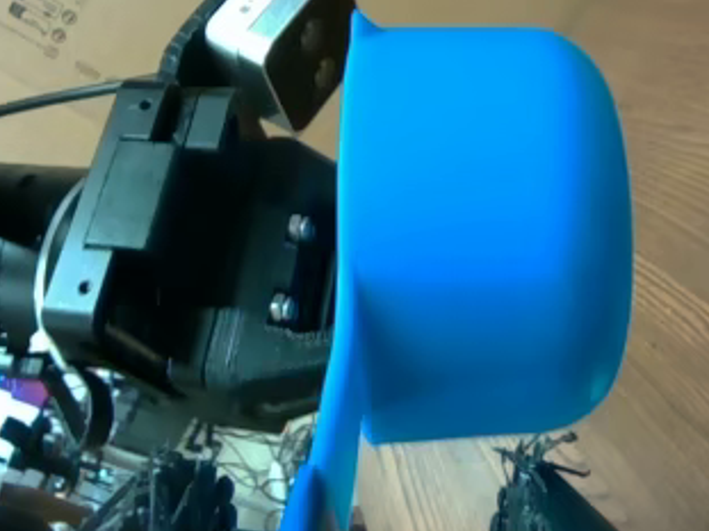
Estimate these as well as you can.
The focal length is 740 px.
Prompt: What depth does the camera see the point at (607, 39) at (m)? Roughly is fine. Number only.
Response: 0.86

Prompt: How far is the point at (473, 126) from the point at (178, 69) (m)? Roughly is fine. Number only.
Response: 0.12

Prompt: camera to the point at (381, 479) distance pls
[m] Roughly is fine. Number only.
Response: 0.87

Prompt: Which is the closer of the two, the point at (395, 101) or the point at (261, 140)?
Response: point at (395, 101)

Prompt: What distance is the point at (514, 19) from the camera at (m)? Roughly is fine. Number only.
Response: 0.92

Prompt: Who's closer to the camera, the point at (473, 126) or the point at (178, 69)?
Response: point at (473, 126)

